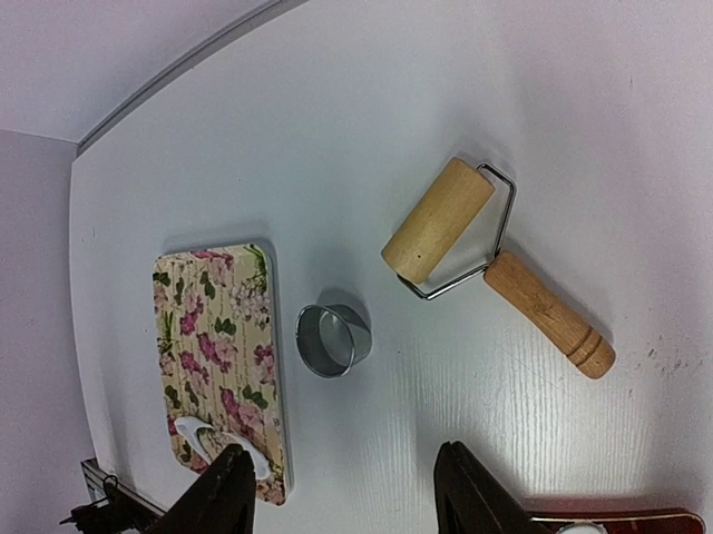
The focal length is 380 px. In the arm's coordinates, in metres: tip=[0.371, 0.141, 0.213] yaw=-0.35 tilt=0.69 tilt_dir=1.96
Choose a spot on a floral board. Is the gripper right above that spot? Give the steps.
Floral board: pixel (217, 346)
Where the gripper would land: (486, 338)
Gap right in the picture ≈ -0.298 m
Gap up in the picture ≈ -0.032 m
Picture right, in the arm's axes = (cos(yaw), sin(yaw)) = (cos(-0.35), sin(-0.35)) = (0.939, -0.343)
Picture up, in the arm's axes = (-sin(yaw), cos(yaw)) = (0.343, 0.939)
Move = gap right * picture right + gap up * picture up = -0.298 * (0.939, -0.343) + (-0.032) * (0.343, 0.939) = (-0.291, 0.072) m
Target = tip + move = (0.371, 0.141) + (-0.291, 0.072) = (0.080, 0.213) m
Length of the move = sqrt((-0.291)^2 + 0.072^2) = 0.300 m
Lined up (within 0.02 m)? 0.300 >= 0.02, so no
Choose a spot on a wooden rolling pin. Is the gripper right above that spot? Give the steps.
Wooden rolling pin: pixel (439, 220)
Where the gripper would land: (486, 338)
Gap right in the picture ≈ -0.027 m
Gap up in the picture ≈ 0.087 m
Picture right, in the arm's axes = (cos(yaw), sin(yaw)) = (cos(-0.35), sin(-0.35)) = (0.939, -0.343)
Picture up, in the arm's axes = (-sin(yaw), cos(yaw)) = (0.343, 0.939)
Move = gap right * picture right + gap up * picture up = -0.027 * (0.939, -0.343) + 0.087 * (0.343, 0.939) = (0.004, 0.091) m
Target = tip + move = (0.371, 0.141) + (0.004, 0.091) = (0.375, 0.232) m
Length of the move = sqrt(0.004^2 + 0.091^2) = 0.091 m
Lined up (within 0.02 m)? 0.091 >= 0.02, so no
